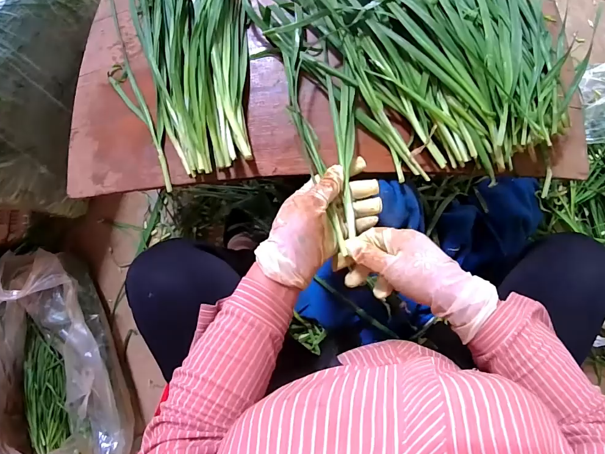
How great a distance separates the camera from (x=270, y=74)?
468 mm

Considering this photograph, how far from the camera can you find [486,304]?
0.299m

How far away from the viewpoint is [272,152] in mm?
467

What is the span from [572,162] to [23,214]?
133.4 centimetres

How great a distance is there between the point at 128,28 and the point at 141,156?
0.760 ft

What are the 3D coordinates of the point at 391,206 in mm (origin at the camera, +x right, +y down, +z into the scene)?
(111, -27, 461)

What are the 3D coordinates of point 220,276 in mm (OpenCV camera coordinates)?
(-91, 53, 406)

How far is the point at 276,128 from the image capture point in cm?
46.5

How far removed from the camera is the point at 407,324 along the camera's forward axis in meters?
0.518

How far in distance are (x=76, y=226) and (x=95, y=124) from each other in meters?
0.524

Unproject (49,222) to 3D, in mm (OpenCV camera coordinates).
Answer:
(-732, -36, 899)

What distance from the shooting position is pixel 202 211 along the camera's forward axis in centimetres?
83.0

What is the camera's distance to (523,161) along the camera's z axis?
0.444 meters

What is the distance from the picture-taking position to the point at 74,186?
19.28 inches

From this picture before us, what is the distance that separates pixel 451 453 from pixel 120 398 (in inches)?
33.95

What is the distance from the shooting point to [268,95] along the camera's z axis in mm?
468

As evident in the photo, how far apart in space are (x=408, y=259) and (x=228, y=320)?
173mm

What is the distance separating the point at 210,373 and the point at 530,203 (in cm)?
60.2
